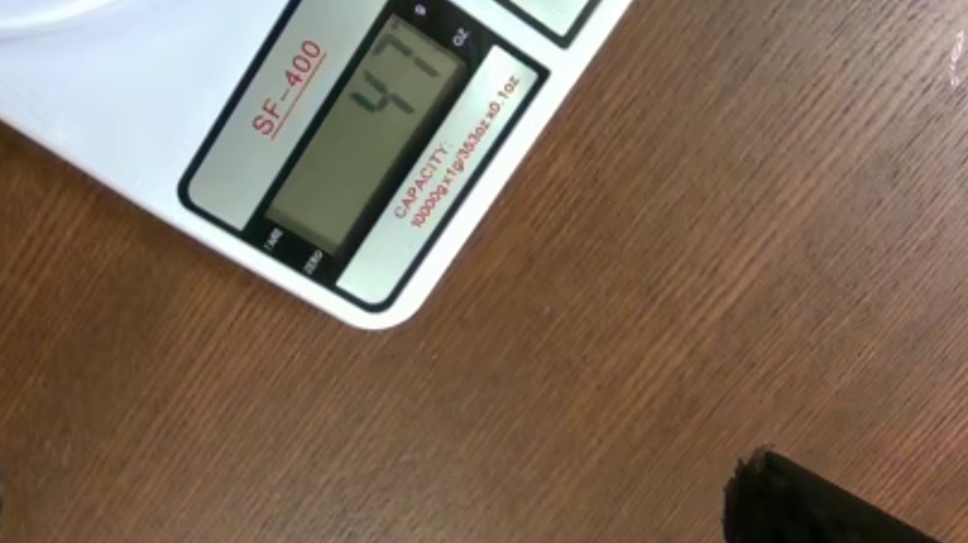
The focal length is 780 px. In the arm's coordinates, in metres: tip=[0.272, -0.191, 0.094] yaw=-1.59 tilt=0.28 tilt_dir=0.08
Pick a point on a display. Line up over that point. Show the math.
Display: pixel (409, 70)
Going straight down, the gripper lands at: (383, 292)
Offset right in the picture ≈ 0.005 m
Offset up in the picture ≈ 0.050 m
Picture right, in the arm's axes = (cos(yaw), sin(yaw)) = (cos(-1.59), sin(-1.59)) = (-0.019, -1.000)
Picture up, in the arm's axes = (-sin(yaw), cos(yaw)) = (1.000, -0.019)
Move = offset right · picture right + offset up · picture up = 0.005 · (-0.019, -1.000) + 0.050 · (1.000, -0.019) = (0.050, -0.006) m
New position = tip + move = (0.272, -0.191) + (0.050, -0.006) = (0.322, -0.197) m
Distance to move = √(0.050² + (-0.006)²) = 0.050 m
Lined up before the move (within 0.02 m)? 0.050 ≥ 0.02, so no
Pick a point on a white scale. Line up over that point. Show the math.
White scale: pixel (303, 39)
Going straight down, the gripper lands at: (383, 292)
Offset right in the picture ≈ -0.017 m
Offset up in the picture ≈ 0.057 m
Picture right, in the arm's axes = (cos(yaw), sin(yaw)) = (cos(-1.59), sin(-1.59)) = (-0.019, -1.000)
Picture up, in the arm's axes = (-sin(yaw), cos(yaw)) = (1.000, -0.019)
Move = offset right · picture right + offset up · picture up = -0.017 · (-0.019, -1.000) + 0.057 · (1.000, -0.019) = (0.057, 0.016) m
New position = tip + move = (0.272, -0.191) + (0.057, 0.016) = (0.329, -0.175) m
Distance to move = √(0.057² + 0.016²) = 0.059 m
Lined up before the move (within 0.02 m)? 0.059 ≥ 0.02, so no
